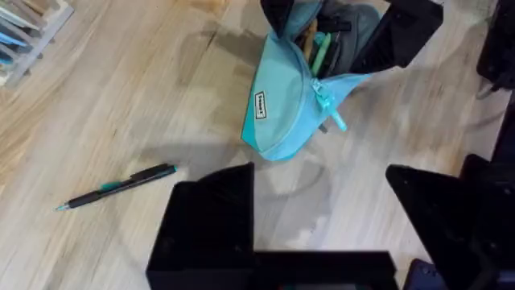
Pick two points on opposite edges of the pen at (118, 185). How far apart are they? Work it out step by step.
True size: about 14.7 cm
Endpoints: (56, 207), (175, 166)
Apparent size = sqrt((175 - 56)^2 + (207 - 166)^2) = 126 px
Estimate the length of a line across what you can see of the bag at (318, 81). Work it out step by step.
True size: about 11.6 cm
Endpoints: (256, 73), (353, 87)
Apparent size = sqrt((353 - 256)^2 + (87 - 73)^2) = 98 px
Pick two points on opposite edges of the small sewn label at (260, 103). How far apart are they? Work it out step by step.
True size: about 3.2 cm
Endpoints: (260, 92), (261, 118)
Apparent size = sqrt((261 - 260)^2 + (118 - 92)^2) = 26 px
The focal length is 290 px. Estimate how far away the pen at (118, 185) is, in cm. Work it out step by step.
Depth = focal length * true size / apparent size = 290 * 14.7 / 126 = 33.8 cm
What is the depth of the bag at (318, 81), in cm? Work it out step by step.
Depth = focal length * true size / apparent size = 290 * 11.6 / 98 = 34.3 cm
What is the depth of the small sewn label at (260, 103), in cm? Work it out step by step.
Depth = focal length * true size / apparent size = 290 * 3.2 / 26 = 35.7 cm
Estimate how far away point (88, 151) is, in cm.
36.2
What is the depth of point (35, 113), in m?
0.358
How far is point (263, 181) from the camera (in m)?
0.390
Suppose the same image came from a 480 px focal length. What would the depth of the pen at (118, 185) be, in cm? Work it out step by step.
Depth = focal length * true size / apparent size = 480 * 14.7 / 126 = 56.0 cm
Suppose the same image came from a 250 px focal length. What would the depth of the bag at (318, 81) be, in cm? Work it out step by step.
Depth = focal length * true size / apparent size = 250 * 11.6 / 98 = 29.6 cm
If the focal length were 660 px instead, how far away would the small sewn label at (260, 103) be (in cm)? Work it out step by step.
Depth = focal length * true size / apparent size = 660 * 3.2 / 26 = 81.2 cm
